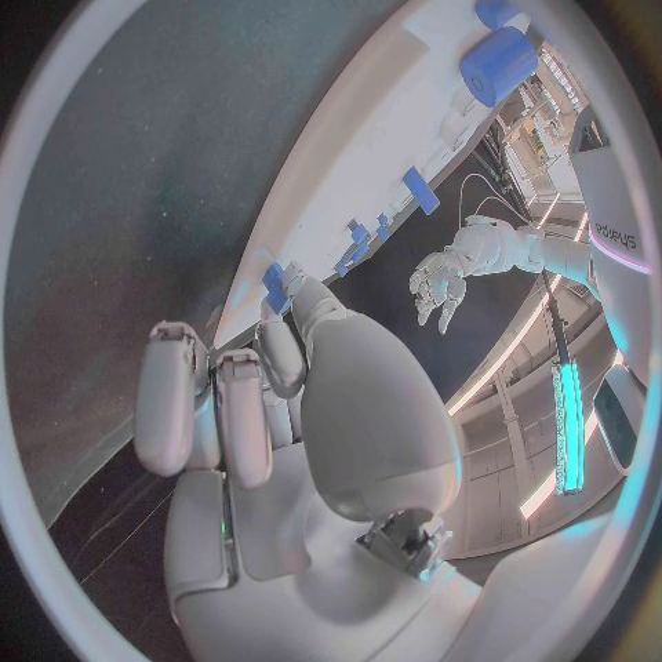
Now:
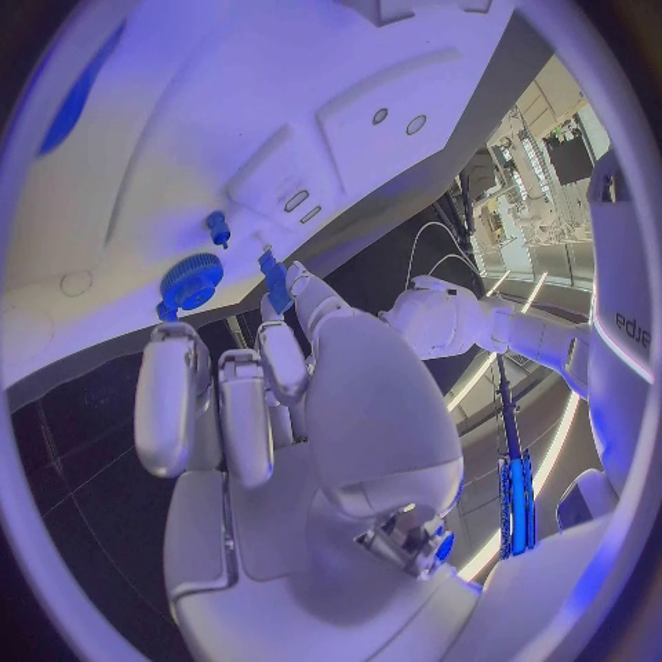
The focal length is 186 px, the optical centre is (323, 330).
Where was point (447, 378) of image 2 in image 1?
[507, 310]
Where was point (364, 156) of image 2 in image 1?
[432, 167]
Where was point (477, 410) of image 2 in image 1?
[542, 348]
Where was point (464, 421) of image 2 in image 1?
[529, 361]
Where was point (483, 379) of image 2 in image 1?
[545, 314]
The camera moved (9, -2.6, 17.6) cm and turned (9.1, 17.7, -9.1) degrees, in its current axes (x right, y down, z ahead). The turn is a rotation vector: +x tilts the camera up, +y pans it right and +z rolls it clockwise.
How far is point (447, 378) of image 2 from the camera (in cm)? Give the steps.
In image 1: (507, 310)
Lens distortion: too large to triangulate
Depth by eye: about 123.0 cm
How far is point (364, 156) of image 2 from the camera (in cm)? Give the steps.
In image 1: (432, 167)
Lens distortion: too large to triangulate
Depth by eye: about 13.4 cm
